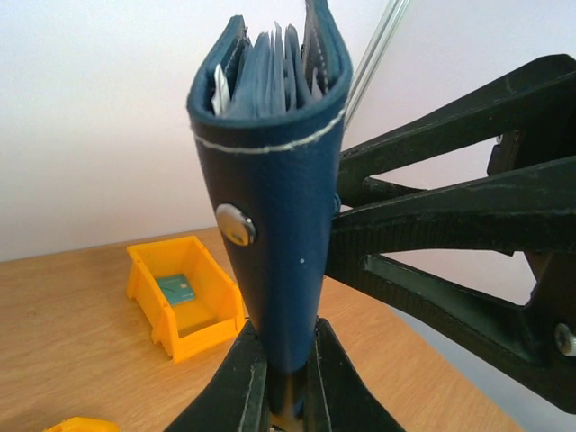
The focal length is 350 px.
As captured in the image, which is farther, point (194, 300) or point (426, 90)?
point (426, 90)

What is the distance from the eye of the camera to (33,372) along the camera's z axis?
40.8cm

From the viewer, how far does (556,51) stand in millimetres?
574

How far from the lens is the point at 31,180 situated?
0.477 m

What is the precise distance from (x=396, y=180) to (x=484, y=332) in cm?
73.0

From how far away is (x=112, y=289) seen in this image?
1.790 ft

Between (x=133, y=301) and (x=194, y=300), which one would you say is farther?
(x=194, y=300)

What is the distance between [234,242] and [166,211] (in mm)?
654

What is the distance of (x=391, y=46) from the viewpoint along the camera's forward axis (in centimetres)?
75.5

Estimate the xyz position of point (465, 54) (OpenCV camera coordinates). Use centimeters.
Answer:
(34.3, -30.2, 66.3)

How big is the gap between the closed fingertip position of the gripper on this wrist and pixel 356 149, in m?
0.065

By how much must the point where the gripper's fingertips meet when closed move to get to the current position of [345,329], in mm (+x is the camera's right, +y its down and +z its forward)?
(113, 187, 570)

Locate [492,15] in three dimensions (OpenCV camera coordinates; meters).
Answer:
(0.372, -0.354, 0.626)

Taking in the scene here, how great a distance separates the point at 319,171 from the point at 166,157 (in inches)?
23.51

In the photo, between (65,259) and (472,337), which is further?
(65,259)

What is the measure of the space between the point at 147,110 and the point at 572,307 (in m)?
0.553

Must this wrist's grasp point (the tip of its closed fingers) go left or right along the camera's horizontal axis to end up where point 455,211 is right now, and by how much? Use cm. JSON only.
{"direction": "right", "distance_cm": 3.6}

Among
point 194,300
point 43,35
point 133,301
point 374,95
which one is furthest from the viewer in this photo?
point 374,95

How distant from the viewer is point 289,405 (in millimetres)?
78

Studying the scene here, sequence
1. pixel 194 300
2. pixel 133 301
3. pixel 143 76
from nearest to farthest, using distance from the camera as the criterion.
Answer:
pixel 143 76
pixel 133 301
pixel 194 300

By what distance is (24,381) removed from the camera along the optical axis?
15.66 inches

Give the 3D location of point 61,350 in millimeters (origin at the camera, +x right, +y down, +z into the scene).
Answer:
(-282, 173, 440)

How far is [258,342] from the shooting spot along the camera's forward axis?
0.247 feet

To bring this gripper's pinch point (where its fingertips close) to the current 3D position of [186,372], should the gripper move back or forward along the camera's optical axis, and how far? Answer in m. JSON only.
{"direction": "forward", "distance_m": 0.383}

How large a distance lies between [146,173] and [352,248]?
0.564 m

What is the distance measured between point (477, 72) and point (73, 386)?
80.6 cm

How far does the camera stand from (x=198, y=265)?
1.933ft
